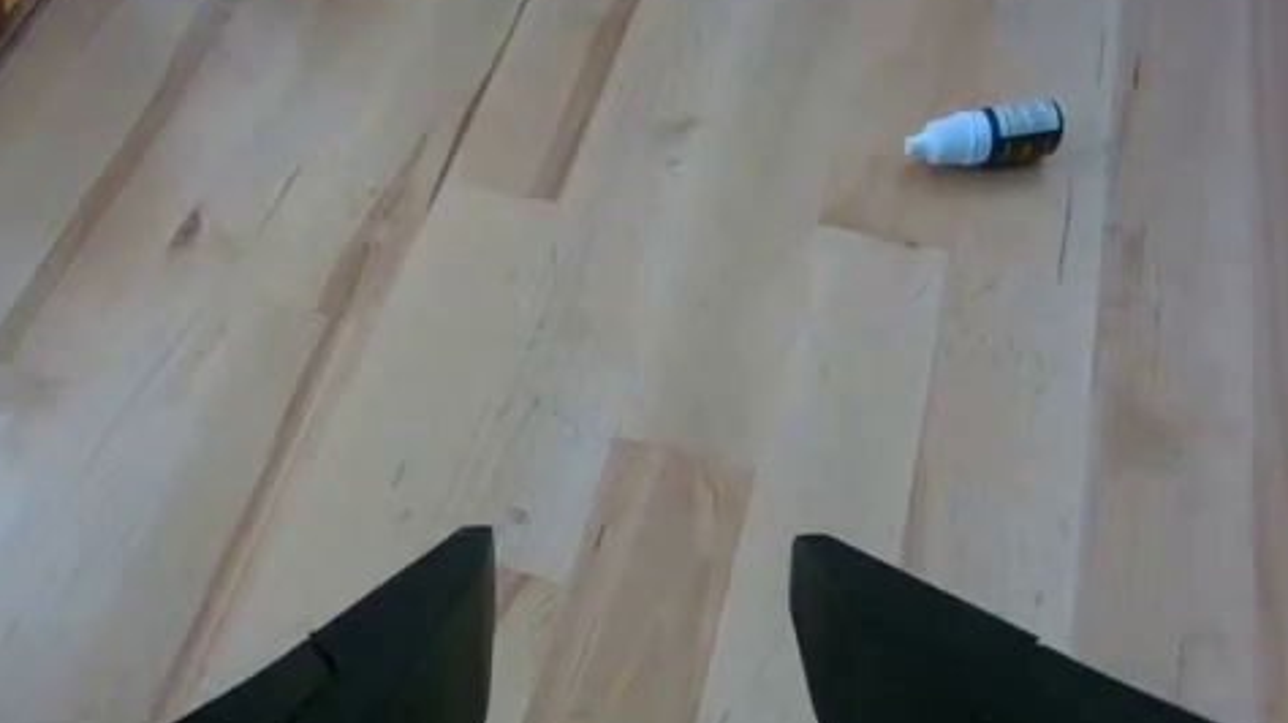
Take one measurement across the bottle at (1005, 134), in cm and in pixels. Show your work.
Real size ~ 5.0 cm
Endpoints: (906, 149), (1064, 126)
Size in pixels = sqrt((1064 - 906)**2 + (149 - 126)**2) = 160 px
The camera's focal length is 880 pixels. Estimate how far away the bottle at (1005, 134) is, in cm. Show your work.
Distance from the camera = focal length * real size / size in pixels = 880 * 5.0 / 160 = 27.5 cm
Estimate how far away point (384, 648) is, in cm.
7.3
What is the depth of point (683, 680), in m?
0.234
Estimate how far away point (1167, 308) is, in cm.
26.9
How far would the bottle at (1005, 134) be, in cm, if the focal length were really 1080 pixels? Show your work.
Distance from the camera = focal length * real size / size in pixels = 1080 * 5.0 / 160 = 33.8 cm
